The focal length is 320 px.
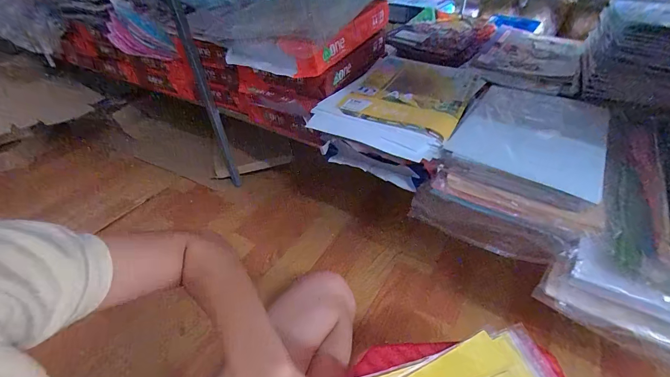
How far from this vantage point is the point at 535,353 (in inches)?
13.86

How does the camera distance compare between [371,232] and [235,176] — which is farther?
[235,176]

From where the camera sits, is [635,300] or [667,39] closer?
[635,300]

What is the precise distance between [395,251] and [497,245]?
30.9 cm

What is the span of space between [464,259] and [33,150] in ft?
4.107

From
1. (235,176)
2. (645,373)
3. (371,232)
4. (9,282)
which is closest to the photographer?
(9,282)

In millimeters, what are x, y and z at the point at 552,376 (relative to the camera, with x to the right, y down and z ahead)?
(231, 201, 338)

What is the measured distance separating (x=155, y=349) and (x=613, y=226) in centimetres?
78.4

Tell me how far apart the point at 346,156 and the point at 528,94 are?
387 mm

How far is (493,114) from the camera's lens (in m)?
0.582

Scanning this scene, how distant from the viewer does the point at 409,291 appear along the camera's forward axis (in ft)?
2.286

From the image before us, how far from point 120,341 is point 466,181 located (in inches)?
27.09

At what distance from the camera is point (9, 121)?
3.113 feet

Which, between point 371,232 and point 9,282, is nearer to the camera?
point 9,282

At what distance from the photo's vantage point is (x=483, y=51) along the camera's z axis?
0.751 metres

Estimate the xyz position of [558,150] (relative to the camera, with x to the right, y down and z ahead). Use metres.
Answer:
(0.374, -0.063, 0.531)

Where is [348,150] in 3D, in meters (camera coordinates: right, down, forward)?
(0.024, -0.071, 0.587)

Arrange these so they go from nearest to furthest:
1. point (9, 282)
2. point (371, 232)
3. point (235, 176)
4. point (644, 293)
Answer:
point (9, 282) < point (644, 293) < point (371, 232) < point (235, 176)

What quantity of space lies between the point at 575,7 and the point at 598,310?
1.708 metres

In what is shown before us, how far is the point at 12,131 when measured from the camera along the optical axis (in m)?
0.952

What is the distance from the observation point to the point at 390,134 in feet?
1.626

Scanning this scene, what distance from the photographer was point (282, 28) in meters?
0.671

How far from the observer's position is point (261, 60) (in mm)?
613
